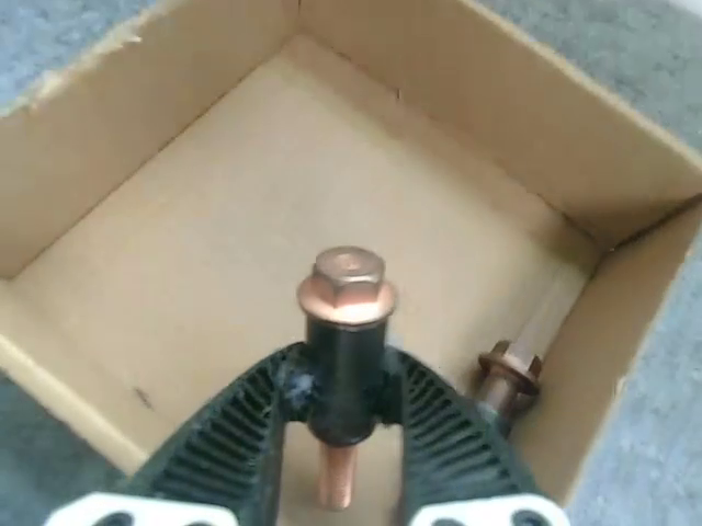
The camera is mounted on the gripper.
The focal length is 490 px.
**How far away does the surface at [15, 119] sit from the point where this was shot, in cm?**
Roughly 11.6cm.

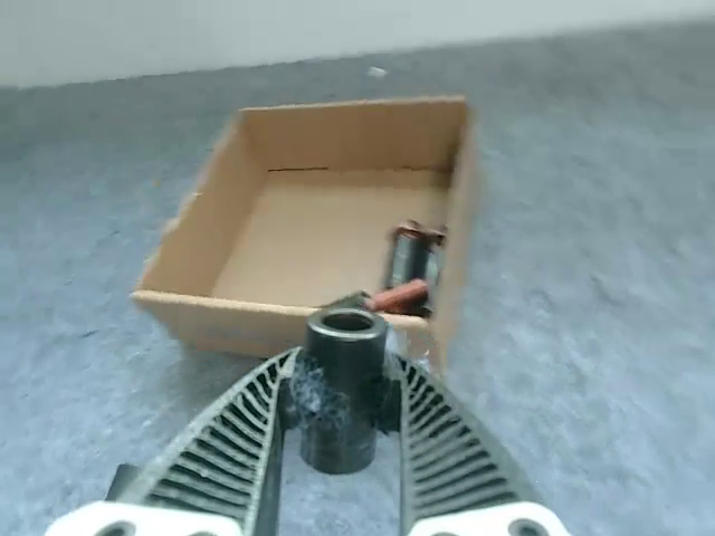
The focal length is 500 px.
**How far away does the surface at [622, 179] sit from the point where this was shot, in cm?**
Roughly 28.8cm.

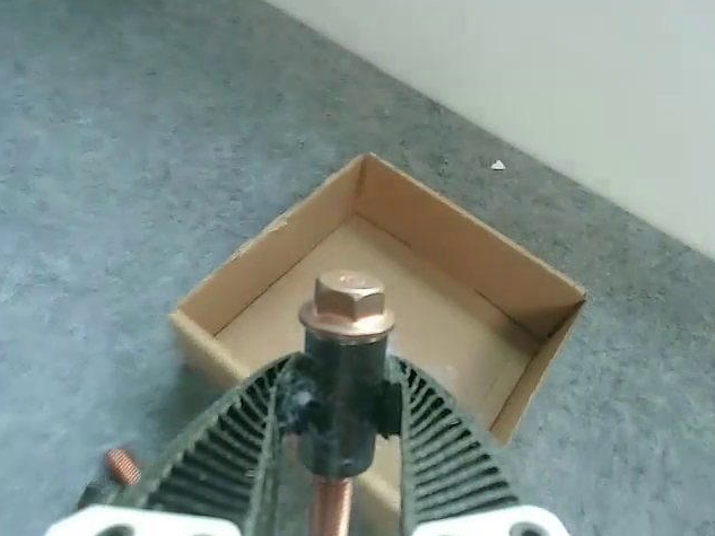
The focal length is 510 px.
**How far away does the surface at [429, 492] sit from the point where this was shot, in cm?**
Roughly 8.3cm.

